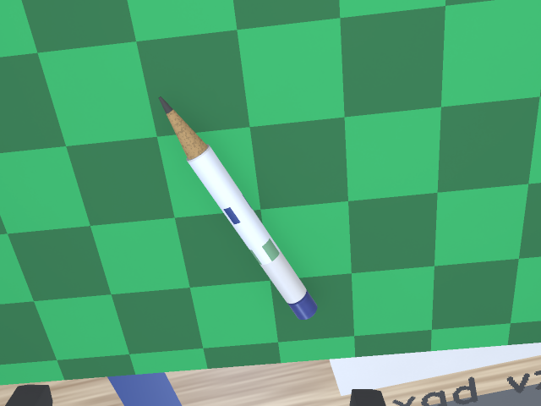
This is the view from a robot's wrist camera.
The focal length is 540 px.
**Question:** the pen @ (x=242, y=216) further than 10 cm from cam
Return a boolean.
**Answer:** true

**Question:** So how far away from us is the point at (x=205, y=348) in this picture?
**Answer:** 24.8 cm

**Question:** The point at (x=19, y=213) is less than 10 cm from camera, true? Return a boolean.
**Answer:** false

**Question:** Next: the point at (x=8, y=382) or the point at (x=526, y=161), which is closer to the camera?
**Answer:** the point at (x=526, y=161)

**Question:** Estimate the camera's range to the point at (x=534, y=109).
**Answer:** 19.5 cm

